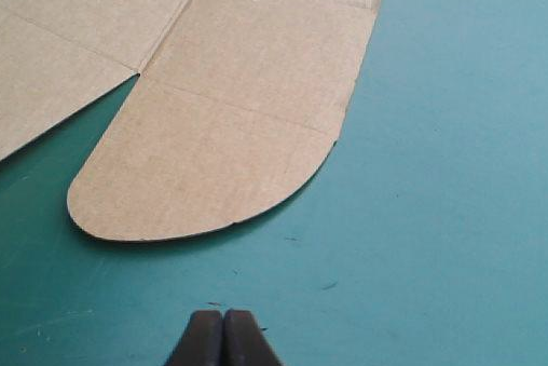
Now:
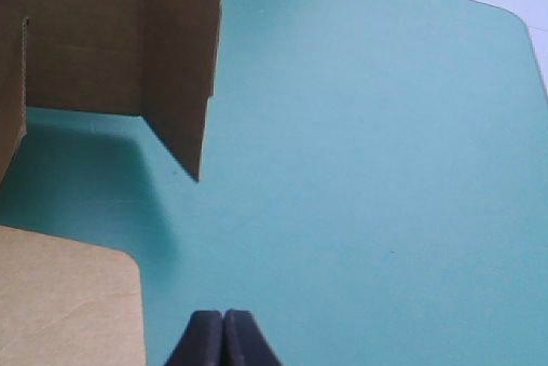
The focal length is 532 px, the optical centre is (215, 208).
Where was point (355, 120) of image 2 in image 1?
out of view
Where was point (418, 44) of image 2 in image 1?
out of view
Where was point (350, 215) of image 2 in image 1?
out of view
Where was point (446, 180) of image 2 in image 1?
out of view
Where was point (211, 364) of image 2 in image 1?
on the gripper
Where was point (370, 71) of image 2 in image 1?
out of view
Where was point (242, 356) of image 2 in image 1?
on the gripper
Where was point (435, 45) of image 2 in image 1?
out of view
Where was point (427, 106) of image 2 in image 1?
out of view
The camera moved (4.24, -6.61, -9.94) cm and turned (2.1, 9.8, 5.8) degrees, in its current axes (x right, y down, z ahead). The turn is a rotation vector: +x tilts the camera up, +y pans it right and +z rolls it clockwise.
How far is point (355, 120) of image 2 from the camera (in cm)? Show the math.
In image 1: out of view, so can't triangulate
Depth by eye ≈ 46.8 cm
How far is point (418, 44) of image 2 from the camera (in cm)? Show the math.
In image 1: out of view, so can't triangulate
Depth by eye ≈ 55.0 cm
